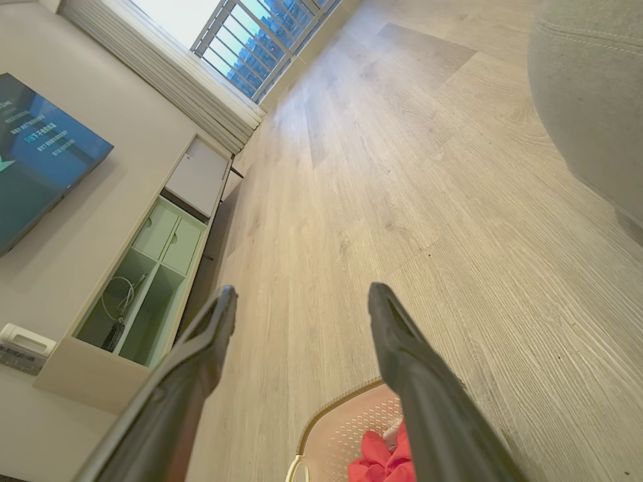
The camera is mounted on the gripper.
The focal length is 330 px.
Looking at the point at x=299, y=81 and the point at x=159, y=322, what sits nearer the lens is the point at x=159, y=322.
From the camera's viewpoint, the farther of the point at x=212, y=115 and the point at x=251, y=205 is the point at x=212, y=115.
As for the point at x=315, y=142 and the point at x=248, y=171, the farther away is the point at x=248, y=171.
